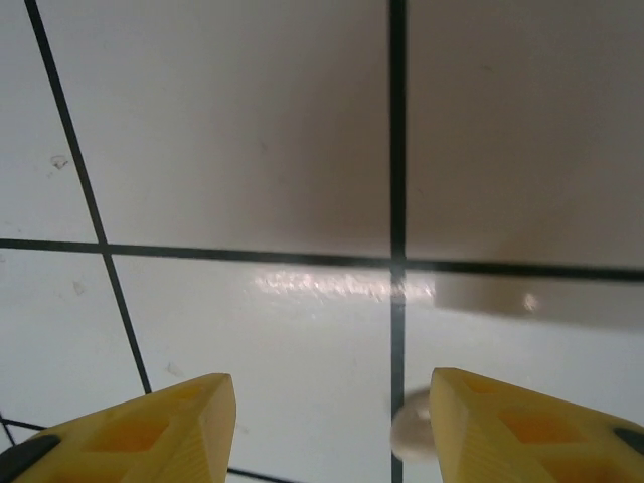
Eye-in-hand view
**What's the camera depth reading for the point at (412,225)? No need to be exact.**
The point at (412,225) sits about 104 mm away.

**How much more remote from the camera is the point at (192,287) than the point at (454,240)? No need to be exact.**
Roughly 30 mm farther from the camera.

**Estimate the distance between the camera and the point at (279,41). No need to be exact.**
Its depth is about 95 mm.

